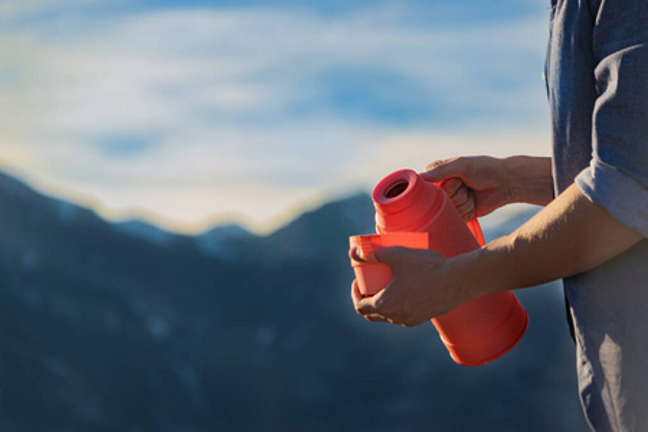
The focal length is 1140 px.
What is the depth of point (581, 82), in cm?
130.2
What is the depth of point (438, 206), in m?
1.49
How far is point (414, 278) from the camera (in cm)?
136.2
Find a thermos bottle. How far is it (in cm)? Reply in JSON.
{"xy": [448, 239], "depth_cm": 148.4}
